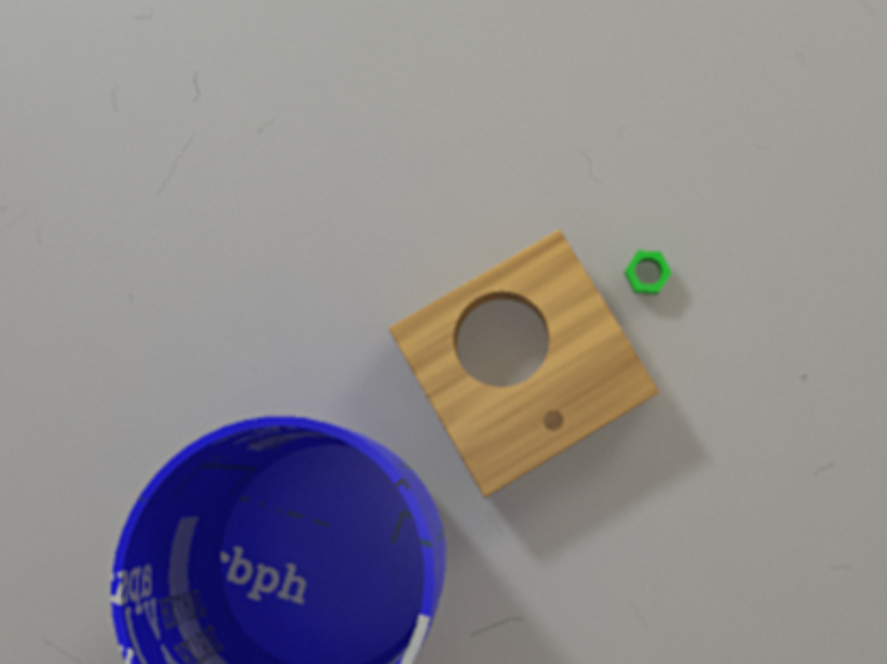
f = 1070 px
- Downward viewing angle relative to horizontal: 82 deg
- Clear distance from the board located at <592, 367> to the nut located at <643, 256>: 0.5 inches
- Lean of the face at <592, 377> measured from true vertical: 90 deg
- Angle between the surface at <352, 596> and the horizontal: 0 deg
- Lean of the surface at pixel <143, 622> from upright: 0 deg
